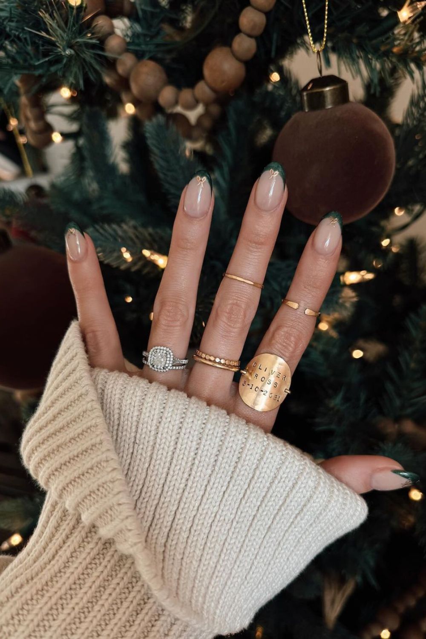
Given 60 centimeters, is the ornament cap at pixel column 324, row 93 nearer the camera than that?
yes
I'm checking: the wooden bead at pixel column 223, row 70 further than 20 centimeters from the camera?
yes
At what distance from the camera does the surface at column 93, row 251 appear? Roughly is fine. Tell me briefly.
29 centimeters from the camera.
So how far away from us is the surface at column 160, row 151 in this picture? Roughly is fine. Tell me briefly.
Its depth is about 28 centimeters.
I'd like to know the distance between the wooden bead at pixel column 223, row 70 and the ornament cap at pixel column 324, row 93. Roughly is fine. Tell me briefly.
About 6 centimeters.
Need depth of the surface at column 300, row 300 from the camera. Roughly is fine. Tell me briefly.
Depth: 29 centimeters.
